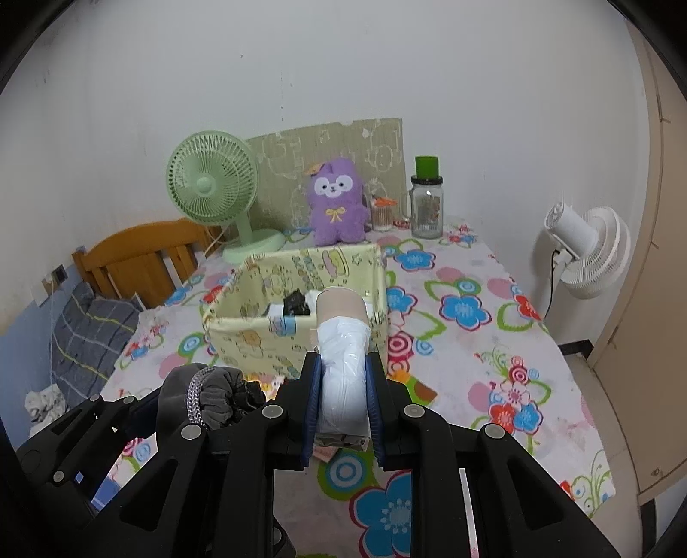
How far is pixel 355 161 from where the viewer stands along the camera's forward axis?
62.0cm

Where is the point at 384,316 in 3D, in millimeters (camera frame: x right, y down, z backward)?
(39, 21, -237)

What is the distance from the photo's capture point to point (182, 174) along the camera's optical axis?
436mm

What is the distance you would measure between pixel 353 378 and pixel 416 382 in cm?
17.1

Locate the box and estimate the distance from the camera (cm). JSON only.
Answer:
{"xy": [241, 339], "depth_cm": 26.0}

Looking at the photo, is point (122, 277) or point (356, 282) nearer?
point (356, 282)

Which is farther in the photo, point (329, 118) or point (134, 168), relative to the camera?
point (134, 168)

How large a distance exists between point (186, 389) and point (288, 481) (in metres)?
0.168

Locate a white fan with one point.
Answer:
(588, 249)

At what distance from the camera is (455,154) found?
1.895 ft

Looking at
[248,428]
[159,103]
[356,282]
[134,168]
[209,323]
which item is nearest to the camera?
[248,428]

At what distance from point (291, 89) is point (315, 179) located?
26.2cm

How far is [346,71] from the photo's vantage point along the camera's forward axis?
0.478 meters

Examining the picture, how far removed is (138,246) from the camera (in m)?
0.757

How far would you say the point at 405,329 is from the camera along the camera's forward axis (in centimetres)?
34.8

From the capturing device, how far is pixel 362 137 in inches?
22.96

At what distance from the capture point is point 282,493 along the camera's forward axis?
0.188 m

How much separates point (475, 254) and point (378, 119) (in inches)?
15.83

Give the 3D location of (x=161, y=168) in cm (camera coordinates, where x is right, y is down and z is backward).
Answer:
(-57.2, -39.8, -62.6)
